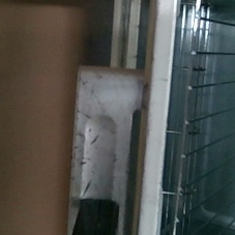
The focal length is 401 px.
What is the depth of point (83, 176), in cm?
15.8
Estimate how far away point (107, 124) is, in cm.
16.1
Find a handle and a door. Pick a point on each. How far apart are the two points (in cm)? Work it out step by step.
Handle: at (99, 130), depth ≈ 16.1 cm
Door: at (162, 38), depth ≈ 14.2 cm
Gap in the image plane ≈ 4.2 cm
Depth gap = 16.1 - 14.2 = 1.9 cm
Total distance = sqrt(gap in the image plane^2 + depth gap^2) = sqrt(4.2^2 + 1.9^2) = 4.6 cm
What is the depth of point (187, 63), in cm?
35.7
